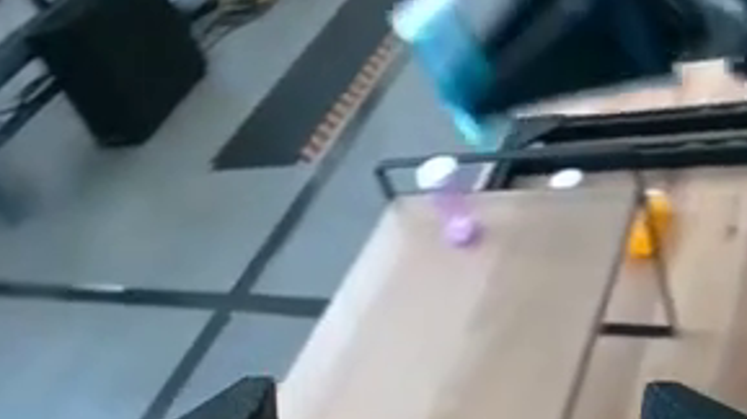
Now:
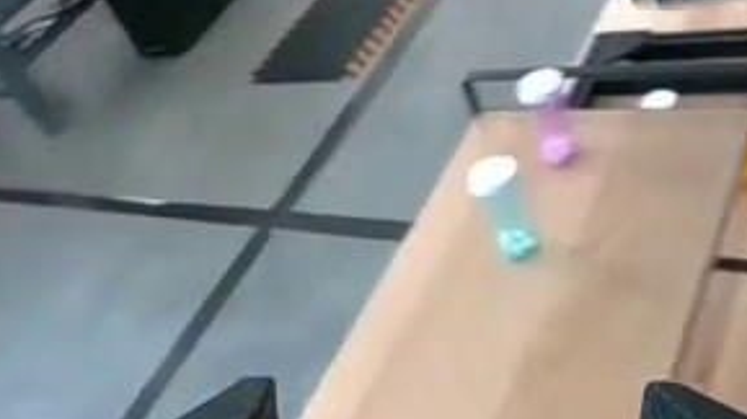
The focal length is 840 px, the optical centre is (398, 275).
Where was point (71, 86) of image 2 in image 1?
[31, 177]
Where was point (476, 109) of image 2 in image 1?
[391, 194]
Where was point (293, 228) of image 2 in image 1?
[251, 311]
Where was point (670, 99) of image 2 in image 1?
[576, 178]
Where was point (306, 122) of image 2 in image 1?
[263, 206]
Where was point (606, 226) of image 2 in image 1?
[503, 298]
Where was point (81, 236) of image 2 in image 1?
[39, 325]
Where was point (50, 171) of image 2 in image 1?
[9, 262]
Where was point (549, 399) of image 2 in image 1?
out of view
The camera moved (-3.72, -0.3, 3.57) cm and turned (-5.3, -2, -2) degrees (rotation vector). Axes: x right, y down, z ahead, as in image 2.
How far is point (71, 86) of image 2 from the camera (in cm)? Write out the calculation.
Match in image 1: (31, 177)
Lens distortion: small
With the camera's turn undone = (31, 177) rotated by (5.3, 2, 2) degrees = (65, 87)
Shift in x = 65 - 71 = -6 px, too small to triangulate
Estimated depth ≈ 364.2 cm
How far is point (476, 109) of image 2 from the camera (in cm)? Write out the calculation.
Match in image 1: (391, 194)
Lens distortion: small
With the camera's turn undone = (391, 194) rotated by (5.3, 2, 2) degrees = (425, 115)
Shift in x = 425 - 476 = -51 px
Pixels from centre = 425 - 398 = 27 px
Depth = (focal length * move right - pixels from centre * move ahead) / shift = (840 * (-3.72) - 27 * 3.57) / (-51) = (-3124.8 - 96.39) / (-51) = -3221.19 / (-51) = 63.2 cm
